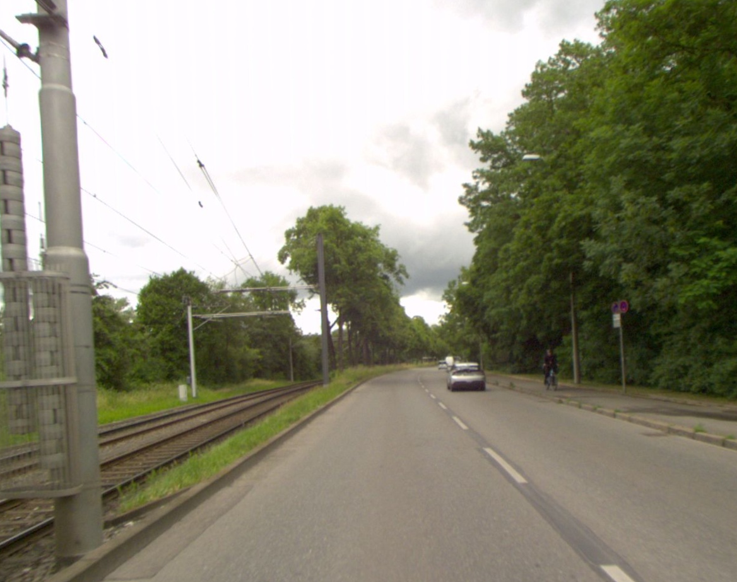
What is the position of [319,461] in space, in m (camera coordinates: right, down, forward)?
(-0.82, 2.97, 9.72)

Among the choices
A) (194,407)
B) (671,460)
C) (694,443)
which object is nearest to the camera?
(671,460)

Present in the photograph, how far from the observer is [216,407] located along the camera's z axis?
3511 centimetres

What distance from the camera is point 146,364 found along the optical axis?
45756mm

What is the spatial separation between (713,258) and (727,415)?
3.80 m

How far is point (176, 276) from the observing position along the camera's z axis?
5250 cm

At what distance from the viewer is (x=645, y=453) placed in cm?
988

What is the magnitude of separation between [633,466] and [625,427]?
4801 mm

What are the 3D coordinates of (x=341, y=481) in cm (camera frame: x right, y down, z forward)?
(-37, 273, 795)

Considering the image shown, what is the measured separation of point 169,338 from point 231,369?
39.7 ft

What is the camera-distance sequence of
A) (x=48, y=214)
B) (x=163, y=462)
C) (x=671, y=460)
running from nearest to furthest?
(x=48, y=214) → (x=671, y=460) → (x=163, y=462)

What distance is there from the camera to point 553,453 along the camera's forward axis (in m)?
10.2

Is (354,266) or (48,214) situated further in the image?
(354,266)

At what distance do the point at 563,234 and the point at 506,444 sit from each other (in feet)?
36.1

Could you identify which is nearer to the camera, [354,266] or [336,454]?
[336,454]

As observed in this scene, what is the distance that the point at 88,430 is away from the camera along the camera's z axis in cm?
550

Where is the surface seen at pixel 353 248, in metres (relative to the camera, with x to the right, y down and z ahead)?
(-0.94, -3.01, 43.95)

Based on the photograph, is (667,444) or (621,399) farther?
(621,399)

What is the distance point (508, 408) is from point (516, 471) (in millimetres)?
12153

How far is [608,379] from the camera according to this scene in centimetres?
2490

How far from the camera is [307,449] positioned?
438 inches

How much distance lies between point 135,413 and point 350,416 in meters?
15.8

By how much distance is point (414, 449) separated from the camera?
37.8 feet
